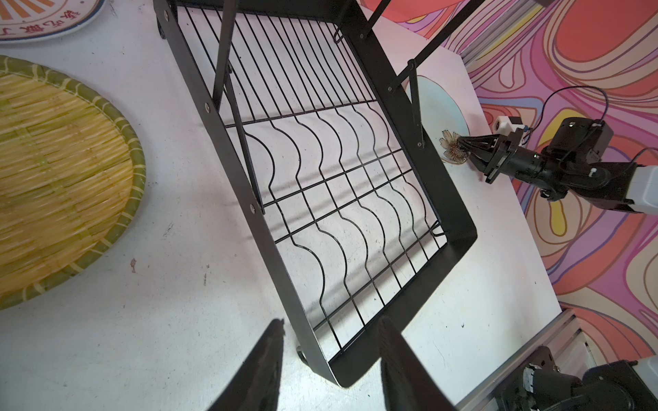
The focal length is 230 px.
Prompt: If we only count the gripper's forward direction, how far is the dish rack at pixel <357, 216> from the fingertips?
(1) 4.6 in (2) 1.5 in (3) 2.6 in (4) 8.2 in
Response: 4

Prompt: Where is the dish rack at pixel <357, 216> left-right relative to the gripper fingers, and how far?
(1) left 1.5 in (2) right 1.5 in
Response: 2

